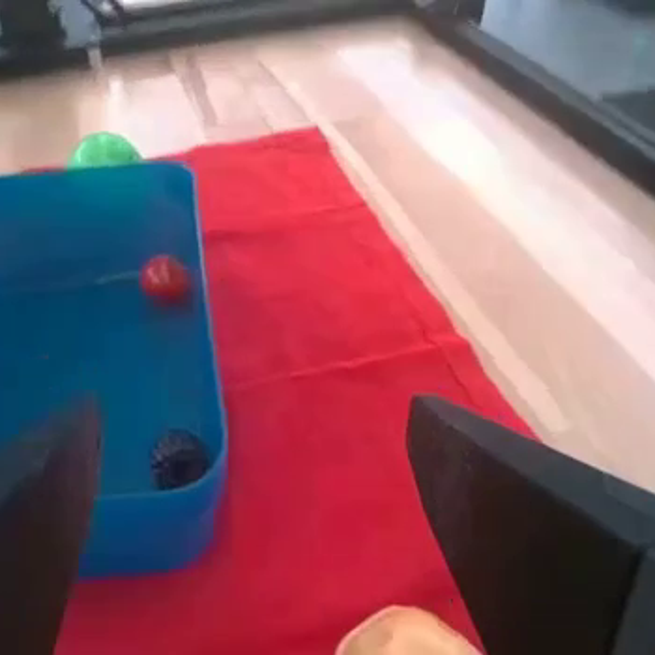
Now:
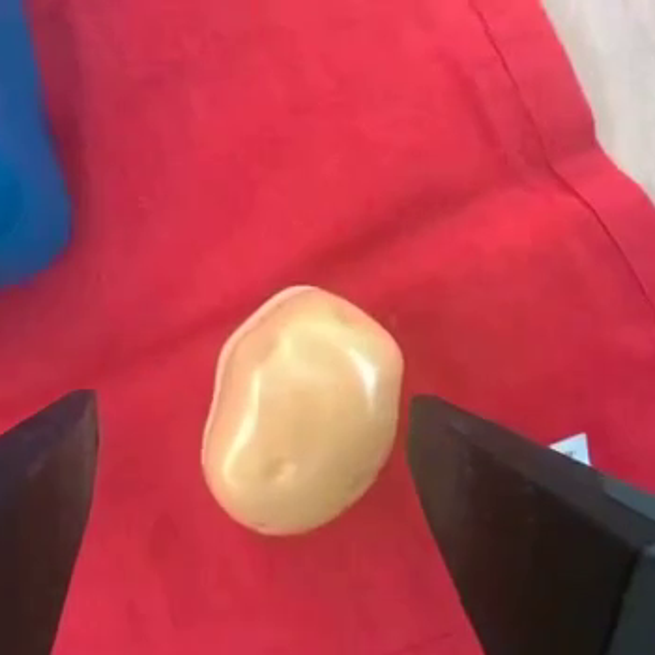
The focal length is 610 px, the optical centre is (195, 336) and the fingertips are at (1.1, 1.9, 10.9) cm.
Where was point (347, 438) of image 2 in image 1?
out of view
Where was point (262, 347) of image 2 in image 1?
[376, 647]
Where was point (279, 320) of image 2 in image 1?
[388, 631]
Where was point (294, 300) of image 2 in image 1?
[396, 614]
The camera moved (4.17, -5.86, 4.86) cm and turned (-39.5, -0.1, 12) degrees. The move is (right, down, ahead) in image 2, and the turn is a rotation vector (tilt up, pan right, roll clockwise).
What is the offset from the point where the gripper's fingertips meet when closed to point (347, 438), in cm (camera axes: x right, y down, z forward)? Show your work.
Same point in image 1: out of view, so can't triangulate
Estimated depth ~ 13.2 cm
Right of the camera = (x - centre x) * depth / focal length = (347 - 195) * 13.2 / 610 = 3.3 cm
Down from the camera = (y - centre y) * depth / focal length = (438 - 336) * 13.2 / 610 = 2.2 cm
Offset = (right, down, depth) - fingertips = (3.3, 2.2, 13.2) - (1.1, 1.9, 10.9) = (2.2, 0.3, 2.3) cm
Between the fingers? no
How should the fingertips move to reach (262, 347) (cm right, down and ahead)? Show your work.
Same point in image 1: (376, 647)
Lens distortion: small
Corrected for the turn = (376, 647) rotated by (39.5, 0.1, -12) degrees = (377, 163)
Disparity in y = 163 - 347 = -184 px
Pixels from centre = 163 - 336 = -173 px
Depth = (focal length * move down - pixels from centre * move ahead) / disparity = (610 * (-5.86) - (-173) * 4.86) / (-184) = (-3574.6 - (-840.78)) / (-184) = -2733.82 / (-184) = 14.9 cm
Right of the camera = (x - centre x) * depth / focal length = (262 - 195) * 14.9 / 610 = 1.6 cm
Down from the camera = (y - centre y) * depth / focal length = (347 - 336) * 14.9 / 610 = 0.3 cm
Offset = (right, down, depth) - fingertips = (1.6, 0.3, 14.9) - (1.1, 1.9, 10.9) = (0.5, -1.6, 4.0) cm
Between the fingers? no
